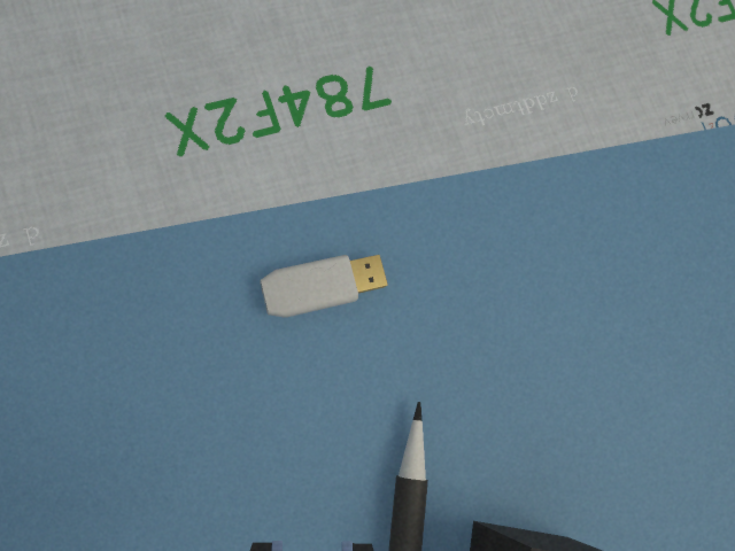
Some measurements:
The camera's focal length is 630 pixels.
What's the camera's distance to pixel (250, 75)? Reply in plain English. The camera is 24.3 cm from pixel (250, 75).
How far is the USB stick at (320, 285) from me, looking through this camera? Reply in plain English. 22.5 cm.
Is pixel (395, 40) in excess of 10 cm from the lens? yes
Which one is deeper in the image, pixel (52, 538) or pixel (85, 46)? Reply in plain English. My answer is pixel (85, 46).
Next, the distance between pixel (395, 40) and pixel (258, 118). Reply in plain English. Close to 6.7 cm.
